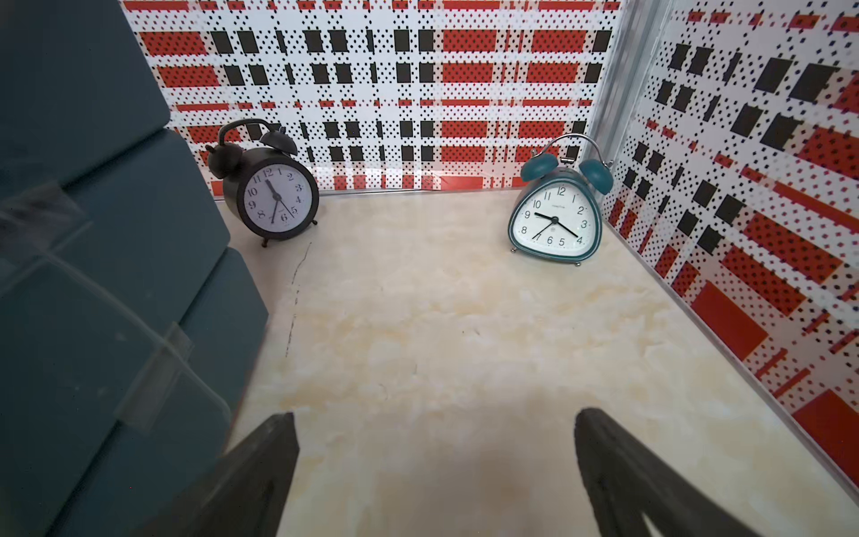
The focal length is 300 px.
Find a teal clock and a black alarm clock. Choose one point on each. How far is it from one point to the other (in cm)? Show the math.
Teal clock: at (556, 220), depth ~ 29.0 cm
Black alarm clock: at (270, 187), depth ~ 31.7 cm
Offset across the image ~ 29.3 cm
Depth offset = 31.7 - 29.0 = 2.7 cm
Straight-line distance = sqrt(offset across the image**2 + depth offset**2) = sqrt(29.3**2 + 2.7**2) = 29.4 cm
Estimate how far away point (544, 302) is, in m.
0.283
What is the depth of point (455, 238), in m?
0.361
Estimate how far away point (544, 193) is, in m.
0.284
